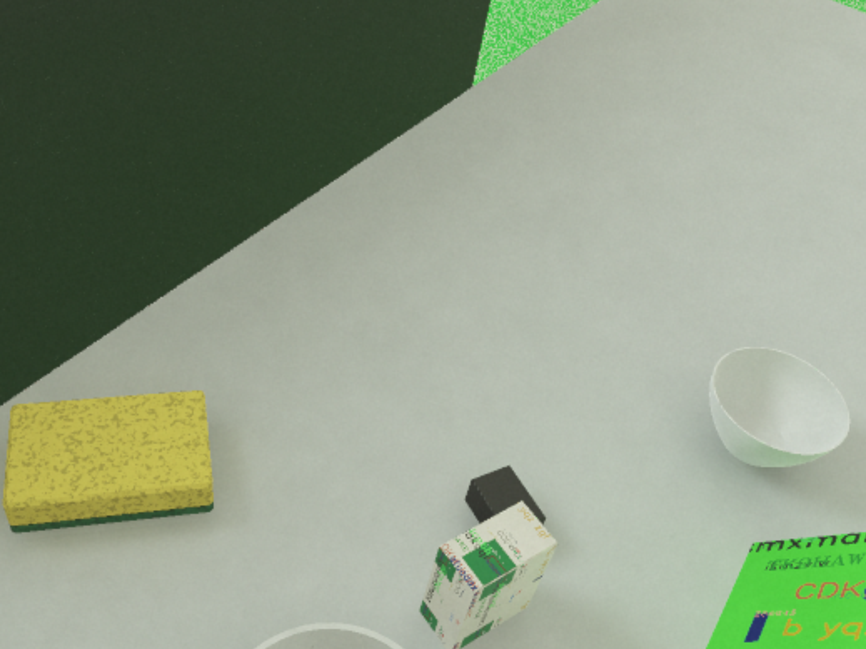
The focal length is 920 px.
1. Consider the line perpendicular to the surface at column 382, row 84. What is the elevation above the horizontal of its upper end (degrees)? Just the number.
0
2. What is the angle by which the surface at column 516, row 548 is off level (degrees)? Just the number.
0
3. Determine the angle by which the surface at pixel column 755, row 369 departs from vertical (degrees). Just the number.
23
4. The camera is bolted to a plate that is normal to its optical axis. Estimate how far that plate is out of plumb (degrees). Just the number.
45
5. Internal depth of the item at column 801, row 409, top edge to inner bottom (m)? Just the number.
0.040
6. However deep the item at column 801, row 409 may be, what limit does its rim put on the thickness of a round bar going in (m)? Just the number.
0.081
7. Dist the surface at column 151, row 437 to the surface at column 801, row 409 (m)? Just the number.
0.393
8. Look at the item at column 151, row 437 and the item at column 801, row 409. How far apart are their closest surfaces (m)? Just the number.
0.292
